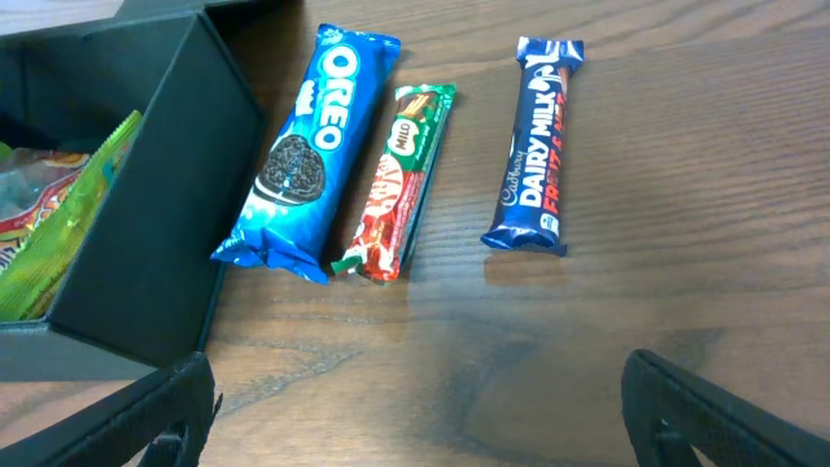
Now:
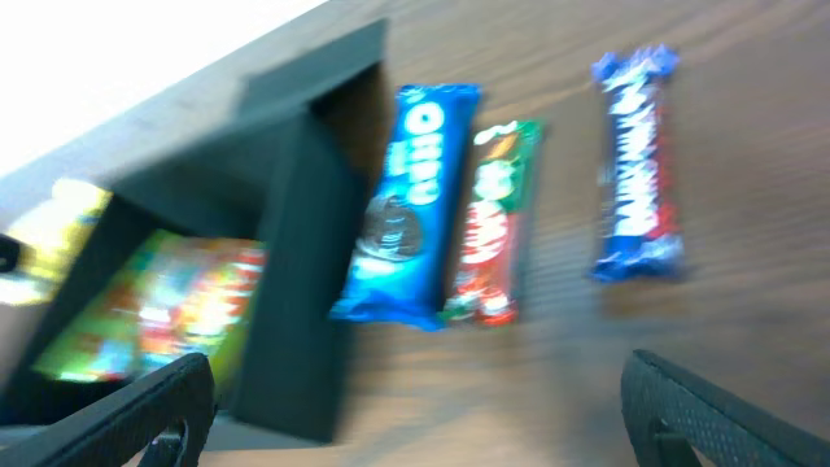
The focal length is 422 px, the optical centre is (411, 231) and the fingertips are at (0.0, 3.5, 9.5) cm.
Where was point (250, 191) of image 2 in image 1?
[126, 98]
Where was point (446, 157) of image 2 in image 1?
[357, 106]
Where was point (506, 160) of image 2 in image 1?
[417, 118]
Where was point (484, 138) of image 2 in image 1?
[399, 93]
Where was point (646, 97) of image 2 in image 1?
[559, 81]
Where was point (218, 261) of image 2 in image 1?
[71, 177]
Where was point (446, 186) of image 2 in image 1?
[352, 135]
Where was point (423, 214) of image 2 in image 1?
[324, 159]
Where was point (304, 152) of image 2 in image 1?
[194, 57]
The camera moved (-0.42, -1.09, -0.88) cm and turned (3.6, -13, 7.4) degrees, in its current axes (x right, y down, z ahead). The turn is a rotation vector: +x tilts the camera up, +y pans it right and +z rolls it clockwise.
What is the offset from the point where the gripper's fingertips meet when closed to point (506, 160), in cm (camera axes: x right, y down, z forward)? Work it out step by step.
Match in image 1: (417, 118)
Lens distortion: small
Without the rotation = (417, 118) rotated by (-3.6, 13, -7.4) degrees = (500, 137)
Disparity in y = 137 - 160 = -23 px
Pixels from centre = 137 - 231 = -94 px
Depth = (focal length * move down - pixels from centre * move ahead) / disparity = (422 * (-1.09) - (-94) * (-0.88)) / (-23) = (-459.98 - 82.72) / (-23) = -542.7 / (-23) = 23.6 cm
Right of the camera = (x - centre x) * depth / focal length = (506 - 411) * 23.6 / 422 = 5.3 cm
Down from the camera = (y - centre y) * depth / focal length = (160 - 231) * 23.6 / 422 = -4.0 cm
Offset = (right, down, depth) - fingertips = (5.3, -4.0, 23.6) - (0.0, 3.5, 9.5) = (5.3, -7.5, 14.1) cm
Between the fingers? no
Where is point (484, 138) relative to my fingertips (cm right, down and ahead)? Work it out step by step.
Match in image 1: (399, 93)
Lens distortion: small
Without the rotation = (399, 93) rotated by (-3.6, 13, -7.4) degrees = (479, 117)
Disparity in y = 117 - 138 = -21 px
Pixels from centre = 117 - 231 = -114 px
Depth = (focal length * move down - pixels from centre * move ahead) / disparity = (422 * (-1.09) - (-114) * (-0.88)) / (-21) = (-459.98 - 100.32) / (-21) = -560.3 / (-21) = 26.7 cm
Right of the camera = (x - centre x) * depth / focal length = (484 - 411) * 26.7 / 422 = 4.6 cm
Down from the camera = (y - centre y) * depth / focal length = (138 - 231) * 26.7 / 422 = -5.9 cm
Offset = (right, down, depth) - fingertips = (4.6, -5.9, 26.7) - (0.0, 3.5, 9.5) = (4.6, -9.4, 17.2) cm
Between the fingers? no
